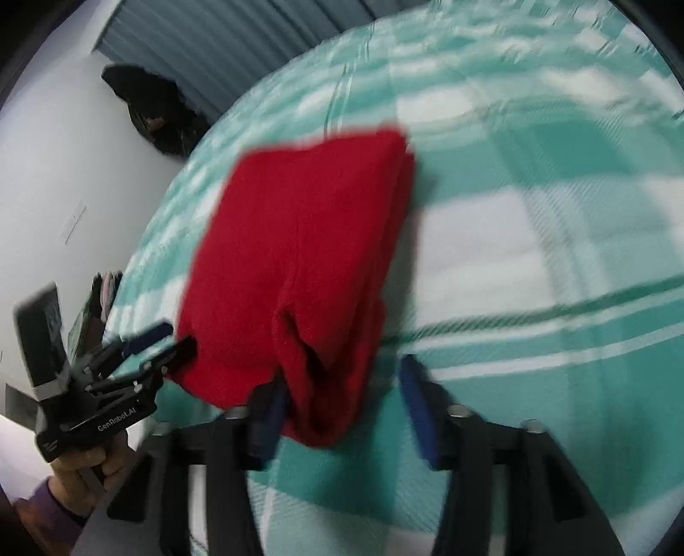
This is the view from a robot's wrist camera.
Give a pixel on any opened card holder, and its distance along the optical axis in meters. I can't see the opened card holder here.
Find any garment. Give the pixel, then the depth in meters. (308,265), 0.112m
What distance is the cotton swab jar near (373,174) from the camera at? This image doesn't seem to have a cotton swab jar in it.
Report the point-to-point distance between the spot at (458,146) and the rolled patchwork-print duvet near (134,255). The camera can't see the rolled patchwork-print duvet from here.
